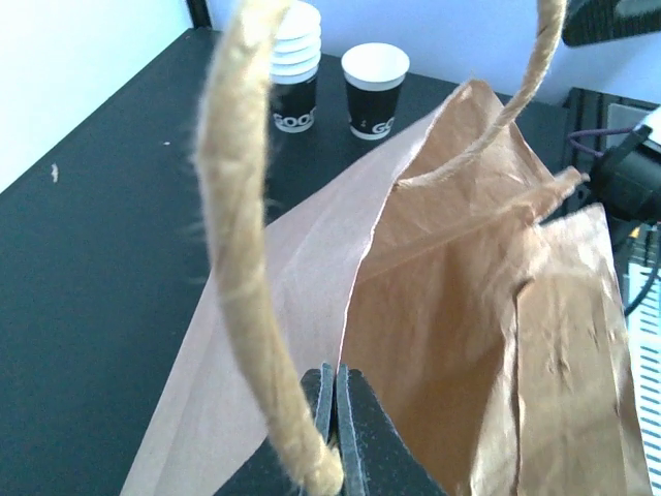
> Which of pixel (176, 329) and pixel (151, 112) is the camera farther from?
Pixel (151, 112)
> Quick one: depth of pixel (526, 342)?
0.245 meters
> Quick one: depth of pixel (520, 43)?
0.661 meters
> Pick the nearer of pixel (400, 407) and pixel (131, 246).
Pixel (400, 407)
> How far into the scene is pixel (472, 29), counting from the camera?
0.671 meters
